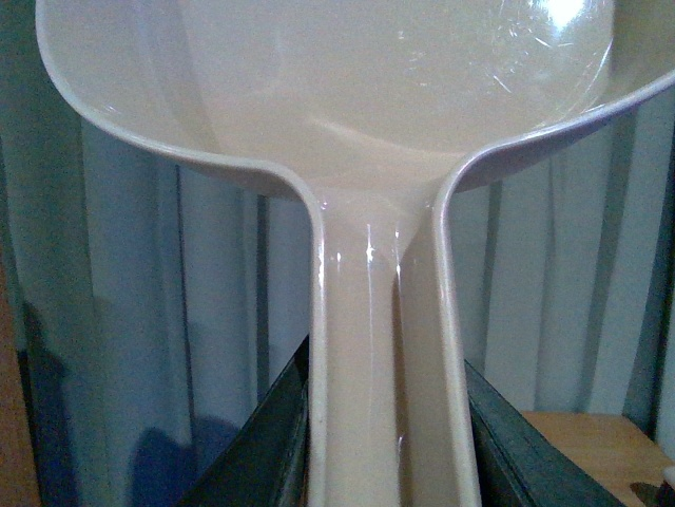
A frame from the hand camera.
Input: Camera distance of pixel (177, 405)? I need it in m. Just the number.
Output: 0.703
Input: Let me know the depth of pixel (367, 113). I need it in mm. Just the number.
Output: 164
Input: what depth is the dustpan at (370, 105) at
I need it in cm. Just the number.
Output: 16.5
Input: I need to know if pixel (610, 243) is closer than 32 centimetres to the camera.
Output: no
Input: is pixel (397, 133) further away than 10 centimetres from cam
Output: yes
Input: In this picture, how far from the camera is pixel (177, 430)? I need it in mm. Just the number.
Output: 710
